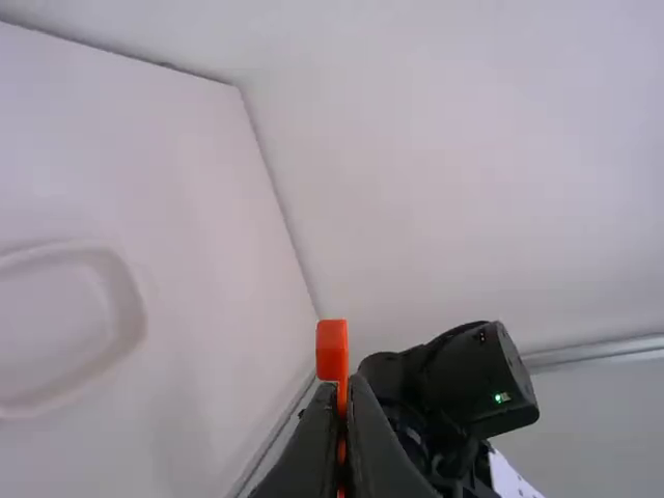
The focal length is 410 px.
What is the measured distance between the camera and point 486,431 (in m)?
0.261

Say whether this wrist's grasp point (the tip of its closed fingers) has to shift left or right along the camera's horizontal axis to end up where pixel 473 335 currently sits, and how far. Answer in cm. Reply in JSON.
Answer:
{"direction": "right", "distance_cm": 8.5}

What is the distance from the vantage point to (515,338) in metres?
0.880

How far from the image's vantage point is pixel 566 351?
83.3cm

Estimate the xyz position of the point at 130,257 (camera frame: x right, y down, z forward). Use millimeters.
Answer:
(-281, 6, 536)

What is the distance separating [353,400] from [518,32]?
85.9cm

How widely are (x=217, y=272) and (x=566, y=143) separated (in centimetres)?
68.9

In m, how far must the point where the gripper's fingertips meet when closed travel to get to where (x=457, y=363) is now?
0.184

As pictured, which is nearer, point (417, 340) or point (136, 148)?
point (136, 148)

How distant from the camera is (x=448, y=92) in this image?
0.806 metres

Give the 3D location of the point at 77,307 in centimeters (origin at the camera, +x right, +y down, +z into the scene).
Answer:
(-29.4, 6.1, 44.8)

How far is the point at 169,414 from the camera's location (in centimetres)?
53.0

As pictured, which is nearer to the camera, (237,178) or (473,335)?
(473,335)

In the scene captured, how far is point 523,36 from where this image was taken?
0.743m

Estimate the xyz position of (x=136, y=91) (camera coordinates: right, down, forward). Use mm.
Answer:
(-319, -251, 626)

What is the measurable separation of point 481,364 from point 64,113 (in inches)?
21.80

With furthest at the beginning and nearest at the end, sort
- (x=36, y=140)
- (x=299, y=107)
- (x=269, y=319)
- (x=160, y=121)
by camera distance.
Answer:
(x=299, y=107) > (x=269, y=319) > (x=160, y=121) > (x=36, y=140)

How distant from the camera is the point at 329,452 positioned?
0.064 m

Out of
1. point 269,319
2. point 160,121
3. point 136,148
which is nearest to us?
point 136,148

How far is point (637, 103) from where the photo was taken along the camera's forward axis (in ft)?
2.329

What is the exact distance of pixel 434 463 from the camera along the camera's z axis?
0.269 meters

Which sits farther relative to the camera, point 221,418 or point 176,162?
point 176,162

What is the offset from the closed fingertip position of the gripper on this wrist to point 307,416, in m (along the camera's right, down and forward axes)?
(-0.007, -0.005, -0.022)

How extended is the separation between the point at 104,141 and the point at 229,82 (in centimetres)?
44.0

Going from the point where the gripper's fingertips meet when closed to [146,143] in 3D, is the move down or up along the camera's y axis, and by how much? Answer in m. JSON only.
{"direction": "up", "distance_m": 0.202}

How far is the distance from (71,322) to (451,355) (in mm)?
406

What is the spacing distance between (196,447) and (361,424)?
0.580 m
